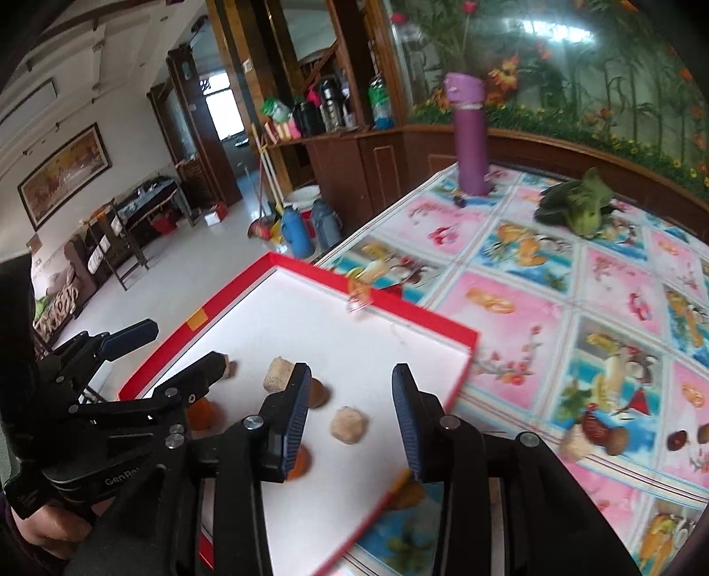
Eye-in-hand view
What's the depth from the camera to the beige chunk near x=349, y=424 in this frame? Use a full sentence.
The distance between the lens and the beige chunk near x=349, y=424 is 17.6 cm.
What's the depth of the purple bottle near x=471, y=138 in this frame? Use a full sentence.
The distance between the lens and the purple bottle near x=471, y=138 is 36.6 cm.
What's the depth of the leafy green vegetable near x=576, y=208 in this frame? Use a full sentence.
The distance between the lens and the leafy green vegetable near x=576, y=208 is 27.1 cm.
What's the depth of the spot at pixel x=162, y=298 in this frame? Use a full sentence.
The distance between the lens and the spot at pixel x=162, y=298 is 190.8 cm.
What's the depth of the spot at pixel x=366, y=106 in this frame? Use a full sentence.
The distance between the lens and the spot at pixel x=366, y=106 is 123.7 cm.
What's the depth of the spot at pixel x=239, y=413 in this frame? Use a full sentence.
The distance between the lens and the spot at pixel x=239, y=413 is 20.6 cm.
